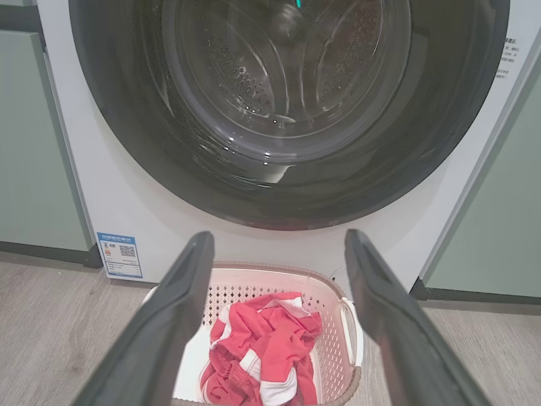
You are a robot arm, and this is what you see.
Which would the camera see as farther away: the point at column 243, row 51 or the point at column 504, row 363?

the point at column 504, row 363

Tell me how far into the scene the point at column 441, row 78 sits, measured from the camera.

39.4 centimeters

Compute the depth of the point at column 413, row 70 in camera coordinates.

40.3 centimeters

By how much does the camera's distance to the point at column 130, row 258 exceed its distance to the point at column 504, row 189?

13.1 centimeters

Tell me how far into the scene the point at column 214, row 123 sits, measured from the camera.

51.0 centimeters

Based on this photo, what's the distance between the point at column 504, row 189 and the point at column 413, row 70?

27.7 centimeters

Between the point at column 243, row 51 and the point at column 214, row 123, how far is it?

11.0 centimeters

